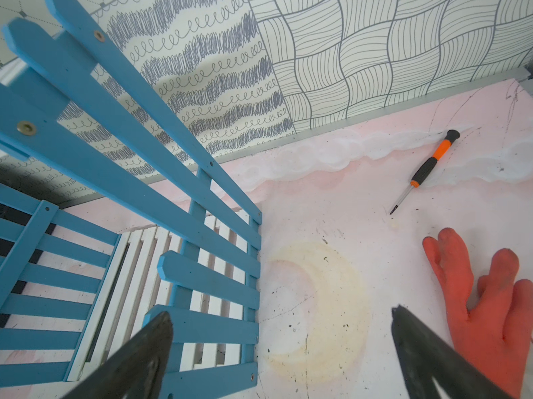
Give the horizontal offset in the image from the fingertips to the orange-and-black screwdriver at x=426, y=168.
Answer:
right by 19 cm
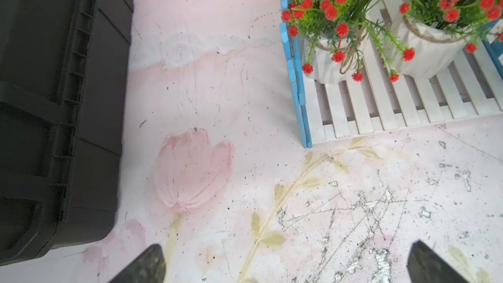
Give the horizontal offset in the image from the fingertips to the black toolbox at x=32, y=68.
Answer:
left by 25 cm
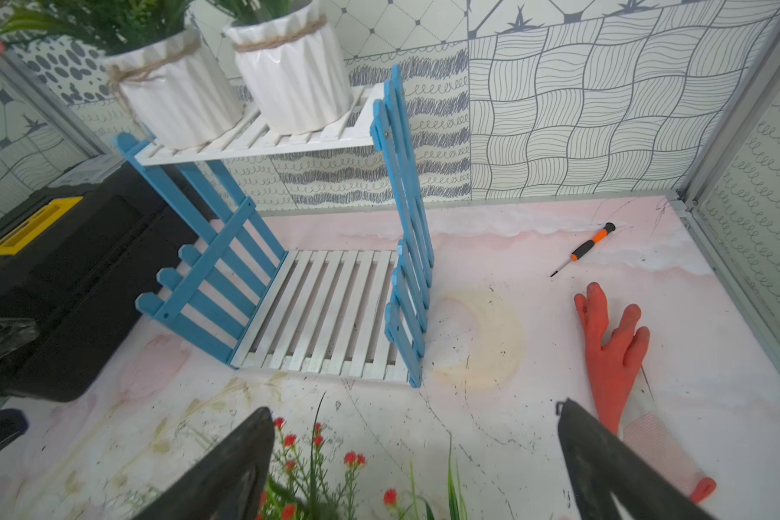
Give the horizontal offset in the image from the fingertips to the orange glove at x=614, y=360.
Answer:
right by 23 cm
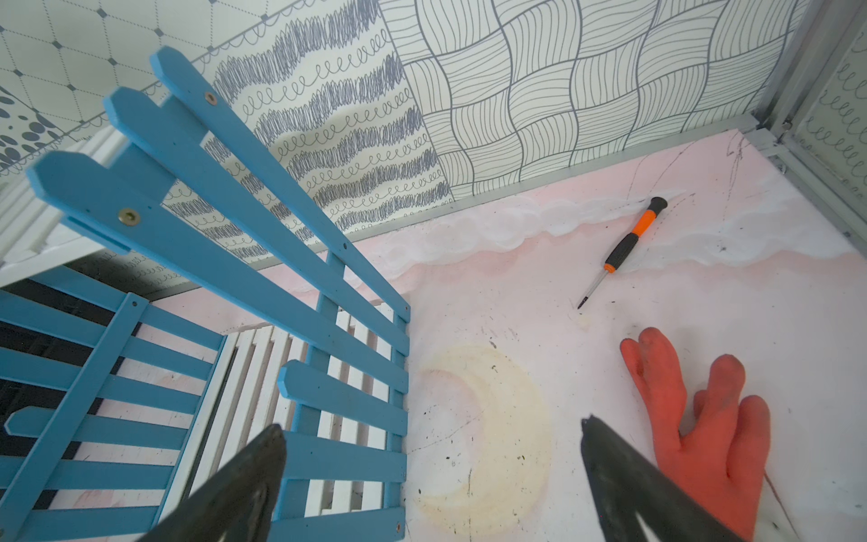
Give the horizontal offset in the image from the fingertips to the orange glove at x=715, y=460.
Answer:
right by 19 cm
